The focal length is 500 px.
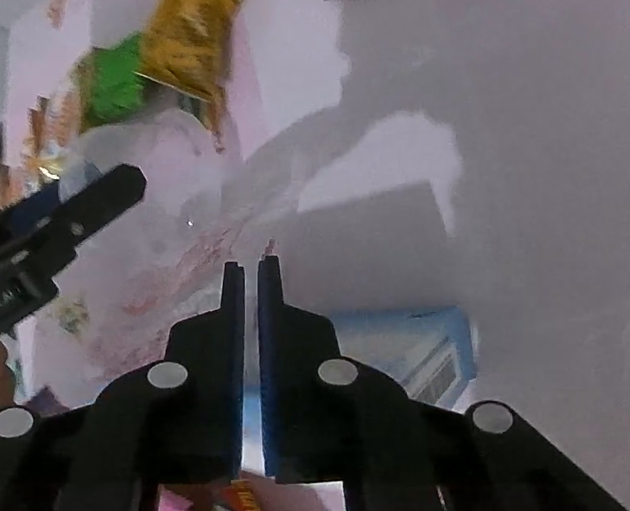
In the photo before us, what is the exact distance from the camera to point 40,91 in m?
0.44

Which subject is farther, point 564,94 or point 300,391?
point 564,94

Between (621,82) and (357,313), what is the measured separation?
14.4 cm

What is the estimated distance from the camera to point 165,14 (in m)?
0.24

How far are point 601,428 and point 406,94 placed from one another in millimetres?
156

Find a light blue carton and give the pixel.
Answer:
(422, 350)

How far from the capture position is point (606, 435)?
157 mm

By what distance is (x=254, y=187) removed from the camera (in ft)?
0.84

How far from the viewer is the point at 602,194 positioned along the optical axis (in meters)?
0.15

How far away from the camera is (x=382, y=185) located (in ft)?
0.69

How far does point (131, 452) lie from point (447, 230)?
15.4 cm

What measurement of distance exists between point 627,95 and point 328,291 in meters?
0.15

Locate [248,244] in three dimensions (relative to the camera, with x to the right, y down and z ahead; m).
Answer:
(-0.035, -0.006, 0.261)

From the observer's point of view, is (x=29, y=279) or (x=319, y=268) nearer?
(x=29, y=279)

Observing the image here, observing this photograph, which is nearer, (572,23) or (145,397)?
(145,397)

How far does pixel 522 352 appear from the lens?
0.18m

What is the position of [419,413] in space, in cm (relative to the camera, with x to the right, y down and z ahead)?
(1.7, 2.6, 7.8)

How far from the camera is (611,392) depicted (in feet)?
0.51
